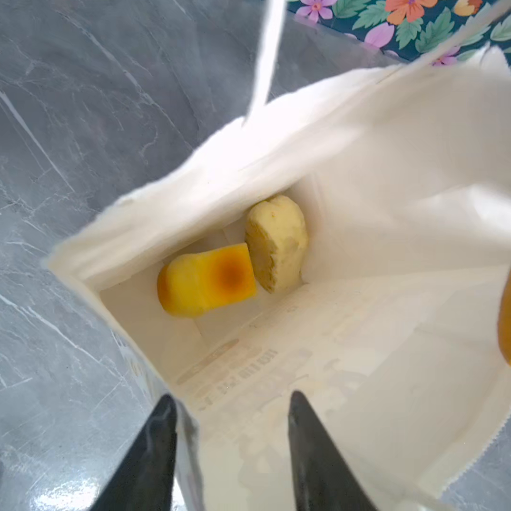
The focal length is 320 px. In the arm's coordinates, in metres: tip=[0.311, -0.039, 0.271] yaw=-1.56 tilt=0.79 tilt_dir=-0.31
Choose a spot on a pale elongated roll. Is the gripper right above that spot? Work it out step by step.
Pale elongated roll: pixel (278, 241)
Going straight down, the gripper lands at: (153, 351)
Gap right in the picture: about 0.094 m
Gap up in the picture: about 0.091 m
Picture right, in the arm's axes = (cos(yaw), sin(yaw)) = (cos(-1.56), sin(-1.56)) = (0.011, -1.000)
Picture up, in the arm's axes = (-sin(yaw), cos(yaw)) = (1.000, 0.011)
Move = gap right * picture right + gap up * picture up = 0.094 * (0.011, -1.000) + 0.091 * (1.000, 0.011) = (0.092, -0.093) m
Target = tip + move = (0.311, -0.039) + (0.092, -0.093) = (0.403, -0.132) m
Distance to move = sqrt(0.092^2 + (-0.093)^2) = 0.131 m
Lined up (within 0.02 m)? 0.131 >= 0.02, so no
